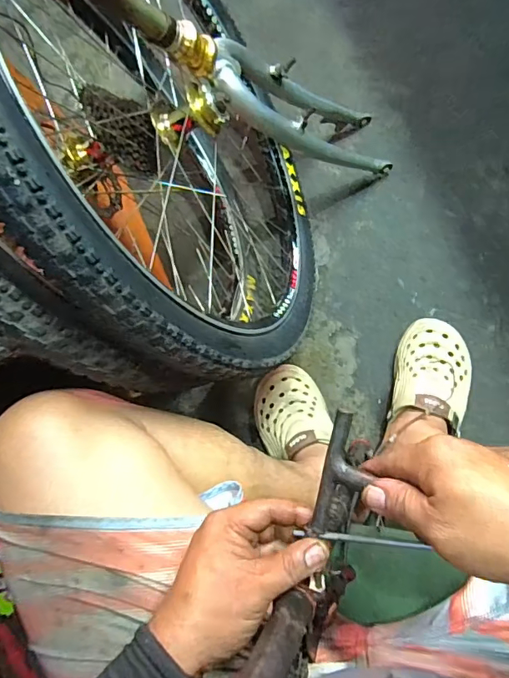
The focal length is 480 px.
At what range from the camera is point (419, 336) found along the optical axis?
0.775 m

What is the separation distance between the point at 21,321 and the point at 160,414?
19.0cm

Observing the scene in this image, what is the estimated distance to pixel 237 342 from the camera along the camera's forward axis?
0.501m

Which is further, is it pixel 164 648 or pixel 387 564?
pixel 387 564

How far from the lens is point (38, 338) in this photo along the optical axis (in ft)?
1.363

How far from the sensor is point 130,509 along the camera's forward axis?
0.437m

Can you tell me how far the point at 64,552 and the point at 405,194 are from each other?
29.80 inches

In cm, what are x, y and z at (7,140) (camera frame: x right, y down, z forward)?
(-16.0, -13.0, 33.0)

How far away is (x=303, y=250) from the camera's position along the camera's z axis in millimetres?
808

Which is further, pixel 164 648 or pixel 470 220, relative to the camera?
pixel 470 220

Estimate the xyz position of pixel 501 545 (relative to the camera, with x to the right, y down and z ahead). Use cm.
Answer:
(13.7, 11.5, 25.4)

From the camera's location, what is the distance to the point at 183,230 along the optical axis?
2.654 feet

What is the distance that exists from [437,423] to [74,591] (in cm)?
50.5

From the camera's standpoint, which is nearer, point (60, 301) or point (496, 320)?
point (60, 301)

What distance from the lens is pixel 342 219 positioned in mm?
873

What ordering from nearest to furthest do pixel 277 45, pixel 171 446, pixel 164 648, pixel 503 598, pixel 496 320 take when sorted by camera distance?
1. pixel 164 648
2. pixel 503 598
3. pixel 171 446
4. pixel 496 320
5. pixel 277 45

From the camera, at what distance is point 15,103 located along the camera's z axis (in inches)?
13.70

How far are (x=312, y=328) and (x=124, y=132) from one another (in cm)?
44.1

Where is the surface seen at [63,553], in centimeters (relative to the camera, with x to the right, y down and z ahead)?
(-15.4, 17.5, 41.7)

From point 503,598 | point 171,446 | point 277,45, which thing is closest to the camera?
point 503,598

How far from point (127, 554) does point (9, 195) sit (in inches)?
11.61

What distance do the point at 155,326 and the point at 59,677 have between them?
29.6cm

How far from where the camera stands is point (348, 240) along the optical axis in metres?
0.863
